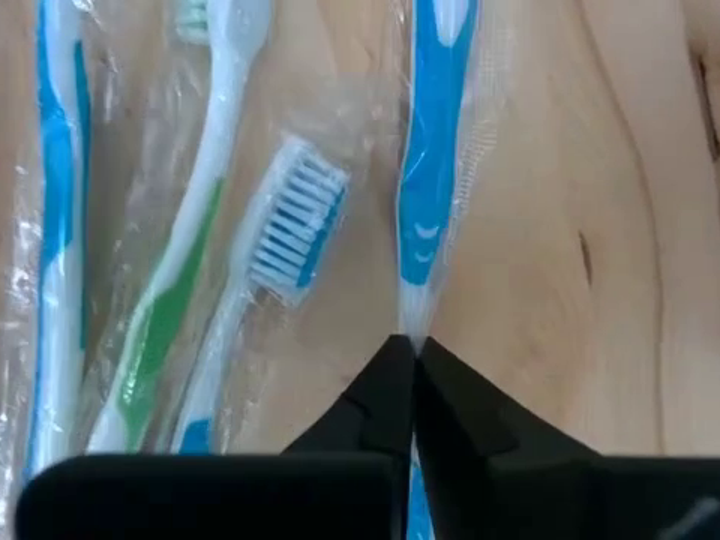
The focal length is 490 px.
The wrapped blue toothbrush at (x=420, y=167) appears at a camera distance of 11 cm.
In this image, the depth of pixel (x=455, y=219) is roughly 11 cm.
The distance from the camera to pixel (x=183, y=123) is 10 cm.
